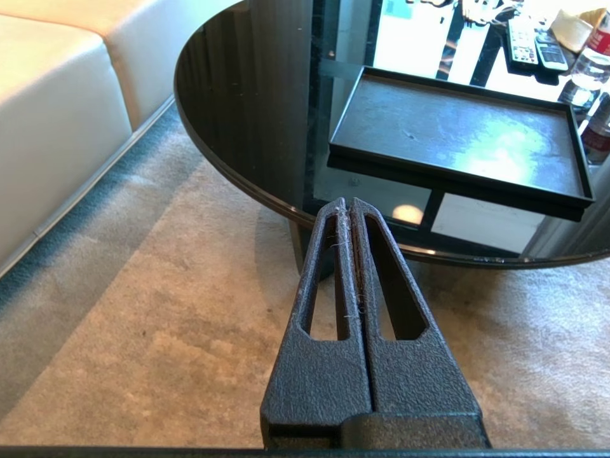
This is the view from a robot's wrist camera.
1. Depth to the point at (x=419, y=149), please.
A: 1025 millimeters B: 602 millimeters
B: 602 millimeters
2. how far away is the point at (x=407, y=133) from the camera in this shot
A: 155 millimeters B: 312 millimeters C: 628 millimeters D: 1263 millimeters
C: 628 millimeters
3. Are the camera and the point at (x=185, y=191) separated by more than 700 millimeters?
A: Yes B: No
A: Yes
